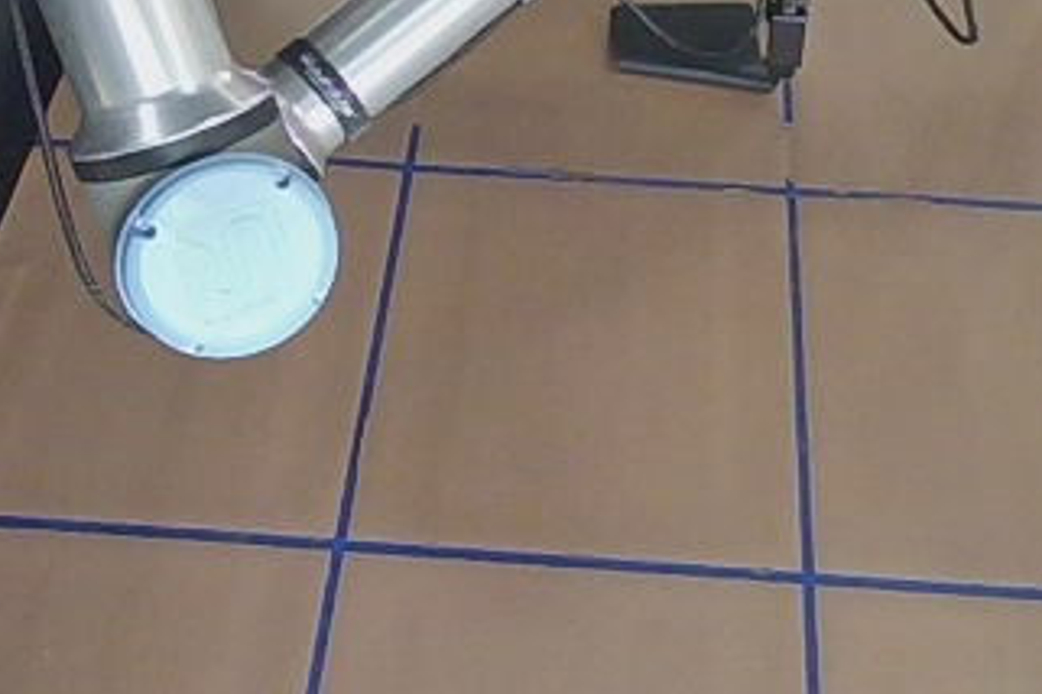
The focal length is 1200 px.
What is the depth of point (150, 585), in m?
1.003
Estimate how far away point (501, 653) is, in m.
0.973
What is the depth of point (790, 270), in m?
1.179
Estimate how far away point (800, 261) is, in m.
1.188
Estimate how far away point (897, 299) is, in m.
1.165
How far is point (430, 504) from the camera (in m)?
1.044
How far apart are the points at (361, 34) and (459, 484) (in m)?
0.438
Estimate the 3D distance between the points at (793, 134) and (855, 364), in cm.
27.9
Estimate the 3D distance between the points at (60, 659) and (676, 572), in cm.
50.7
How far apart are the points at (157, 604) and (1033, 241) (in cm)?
88.8
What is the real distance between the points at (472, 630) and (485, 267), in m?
0.353
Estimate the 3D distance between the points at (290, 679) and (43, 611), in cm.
21.7
